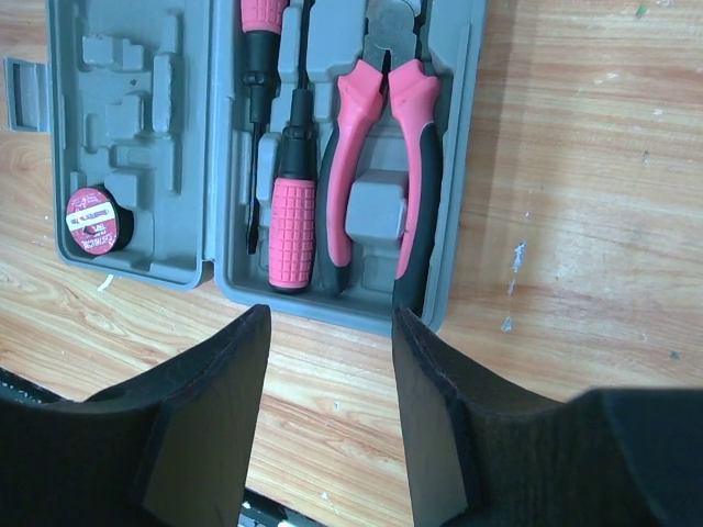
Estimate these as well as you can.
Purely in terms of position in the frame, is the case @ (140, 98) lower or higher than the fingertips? The case @ (140, 98) is higher in the frame.
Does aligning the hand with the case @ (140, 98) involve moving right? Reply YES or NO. NO
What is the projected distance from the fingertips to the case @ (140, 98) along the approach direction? The case @ (140, 98): 14.3cm.
